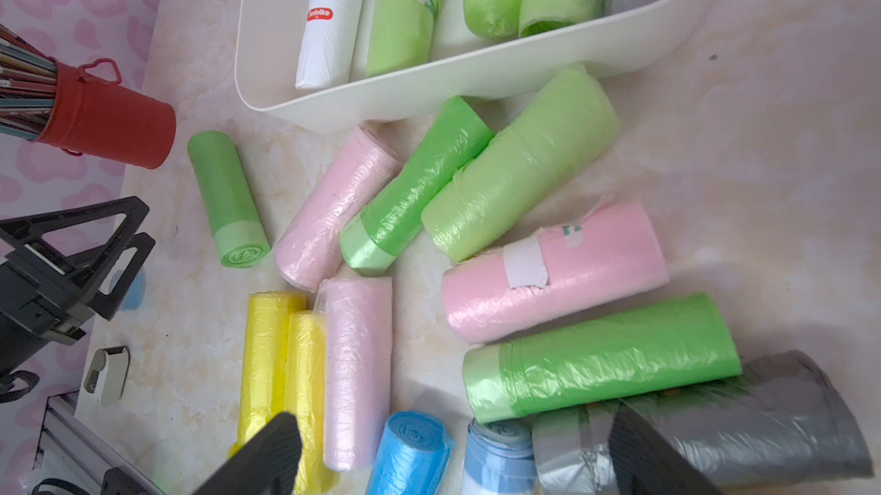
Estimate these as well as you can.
1. Compared with the green roll at (661, 346), does the grey roll at (763, 427) have more room between it and the photo's top edge?
(1) no
(2) yes
2
2. Should someone behind the camera, looking the same way, grab the grey roll at (763, 427) with their right or left hand to avoid reaching across their body?
(1) right
(2) left
1
